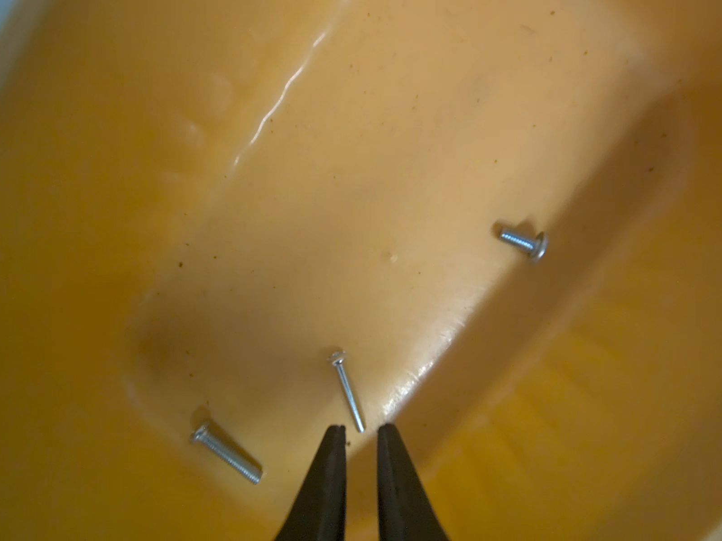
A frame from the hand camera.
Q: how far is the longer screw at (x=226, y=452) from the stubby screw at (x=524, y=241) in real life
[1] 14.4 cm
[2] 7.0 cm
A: [1] 14.4 cm
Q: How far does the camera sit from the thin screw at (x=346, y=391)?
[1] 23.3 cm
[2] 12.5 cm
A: [2] 12.5 cm
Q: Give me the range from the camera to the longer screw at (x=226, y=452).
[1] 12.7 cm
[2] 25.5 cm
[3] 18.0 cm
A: [1] 12.7 cm
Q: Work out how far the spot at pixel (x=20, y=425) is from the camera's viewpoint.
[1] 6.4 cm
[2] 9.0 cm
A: [2] 9.0 cm
